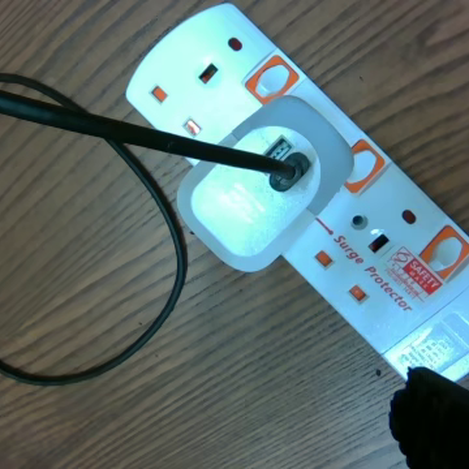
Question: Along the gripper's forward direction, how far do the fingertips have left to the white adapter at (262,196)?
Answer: 3.3in

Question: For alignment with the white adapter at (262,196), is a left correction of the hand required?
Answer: no

